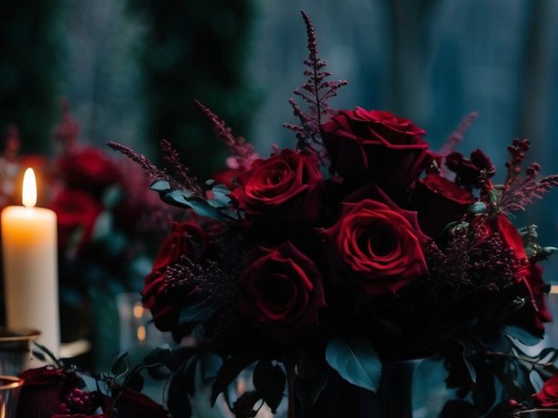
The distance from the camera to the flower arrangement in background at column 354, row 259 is 1.3 meters.
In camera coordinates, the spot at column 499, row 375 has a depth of 1.5 meters.
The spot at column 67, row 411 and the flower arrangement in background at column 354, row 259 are 0.3 meters apart.
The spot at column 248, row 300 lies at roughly 1.3 meters from the camera.
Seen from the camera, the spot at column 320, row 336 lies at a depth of 1.4 meters.
